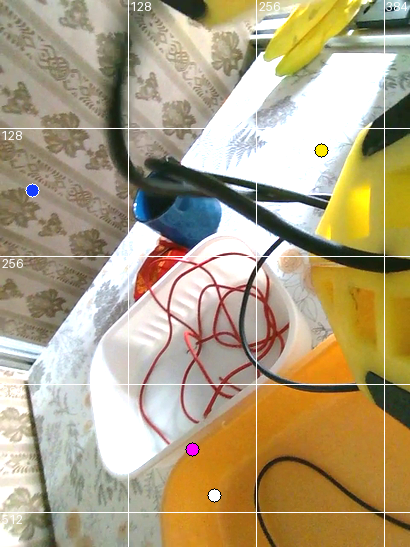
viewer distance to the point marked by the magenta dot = 26 cm
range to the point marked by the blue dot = 52 cm
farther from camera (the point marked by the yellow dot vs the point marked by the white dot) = the point marked by the yellow dot
